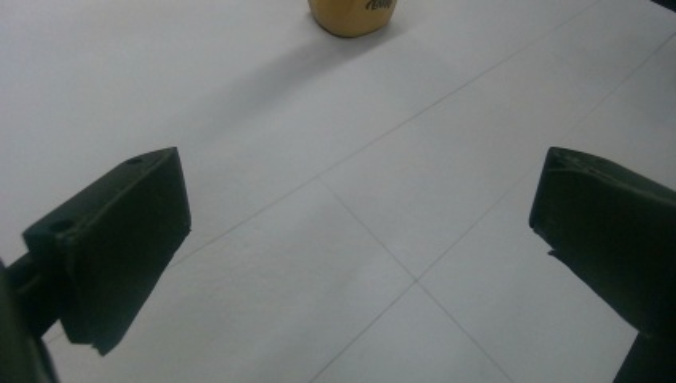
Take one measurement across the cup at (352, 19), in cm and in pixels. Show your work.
Real size ≈ 7.2 cm
Edges: (314, 19), (389, 19)
Size in pixels = 389 − 314 = 75 px
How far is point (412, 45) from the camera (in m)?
0.336
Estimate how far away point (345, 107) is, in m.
0.278
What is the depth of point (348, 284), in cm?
19.7
